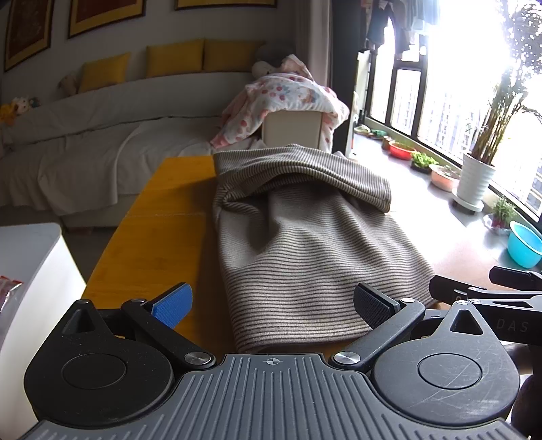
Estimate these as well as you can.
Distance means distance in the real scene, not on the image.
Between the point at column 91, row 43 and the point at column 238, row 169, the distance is 193.5 cm.
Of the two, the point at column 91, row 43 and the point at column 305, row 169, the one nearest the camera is the point at column 305, row 169.
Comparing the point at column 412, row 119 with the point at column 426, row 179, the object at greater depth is the point at column 412, row 119.
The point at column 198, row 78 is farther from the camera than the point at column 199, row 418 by 128.8 cm.
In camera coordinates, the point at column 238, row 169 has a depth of 36.9 cm.
